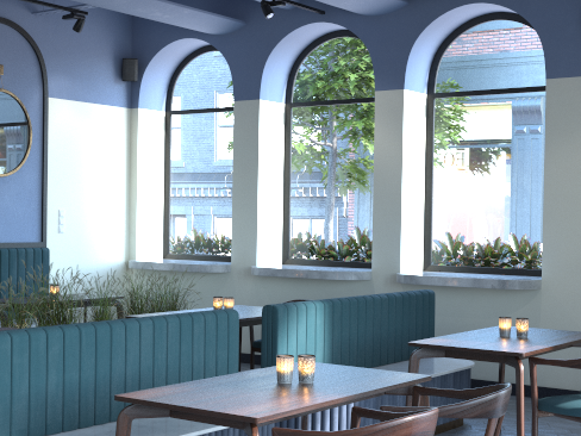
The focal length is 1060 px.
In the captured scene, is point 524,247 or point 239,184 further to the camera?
point 239,184

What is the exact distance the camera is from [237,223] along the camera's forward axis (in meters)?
10.9

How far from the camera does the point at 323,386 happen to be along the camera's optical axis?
4.58 meters

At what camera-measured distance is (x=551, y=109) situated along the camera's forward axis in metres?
9.15

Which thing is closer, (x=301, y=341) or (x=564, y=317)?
(x=301, y=341)

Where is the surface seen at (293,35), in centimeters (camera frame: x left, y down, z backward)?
(-2, -182, -1062)

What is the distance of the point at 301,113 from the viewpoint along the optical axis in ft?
36.2

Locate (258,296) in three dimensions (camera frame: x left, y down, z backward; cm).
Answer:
(32, 79, -1070)

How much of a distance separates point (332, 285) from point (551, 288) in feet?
6.86

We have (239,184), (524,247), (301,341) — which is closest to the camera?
(301,341)

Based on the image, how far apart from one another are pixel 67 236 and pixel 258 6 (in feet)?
10.1

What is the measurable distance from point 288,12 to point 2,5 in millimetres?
2802

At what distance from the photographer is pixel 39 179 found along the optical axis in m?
10.5

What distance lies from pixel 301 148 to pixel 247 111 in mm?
705

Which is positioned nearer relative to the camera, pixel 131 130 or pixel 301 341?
pixel 301 341

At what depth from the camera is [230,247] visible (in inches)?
453

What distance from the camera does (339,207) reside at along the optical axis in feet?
35.4

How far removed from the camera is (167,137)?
11977 millimetres

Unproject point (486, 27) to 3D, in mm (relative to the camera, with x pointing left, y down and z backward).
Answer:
(-1773, -1737, -9993)

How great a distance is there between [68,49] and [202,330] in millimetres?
5856

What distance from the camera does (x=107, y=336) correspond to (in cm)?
512

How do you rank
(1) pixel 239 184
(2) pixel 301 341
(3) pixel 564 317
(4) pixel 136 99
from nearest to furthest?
(2) pixel 301 341
(3) pixel 564 317
(1) pixel 239 184
(4) pixel 136 99

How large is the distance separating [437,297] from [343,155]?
6.24 feet
